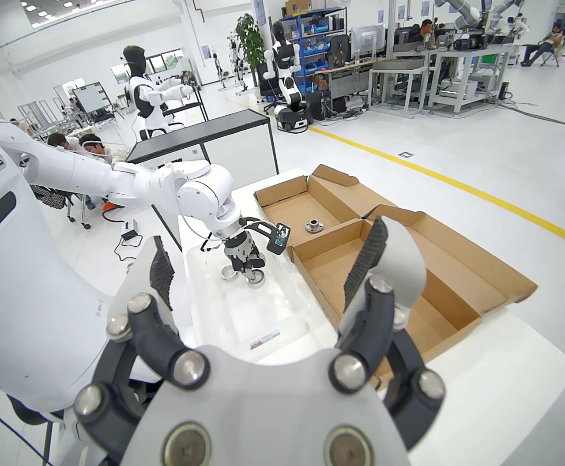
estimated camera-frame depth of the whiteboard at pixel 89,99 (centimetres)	402.0
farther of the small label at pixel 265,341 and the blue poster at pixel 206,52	blue poster
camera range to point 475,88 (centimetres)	302.7
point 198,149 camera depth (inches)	39.7
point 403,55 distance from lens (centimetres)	350.3
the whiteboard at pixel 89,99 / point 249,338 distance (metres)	5.756
